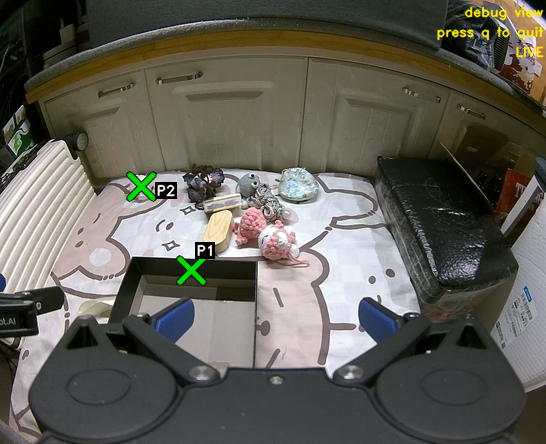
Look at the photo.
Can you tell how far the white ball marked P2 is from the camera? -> It's about 51.1 cm away.
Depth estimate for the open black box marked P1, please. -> I'd say 35.8 cm.
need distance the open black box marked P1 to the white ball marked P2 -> Looks like 28.9 cm.
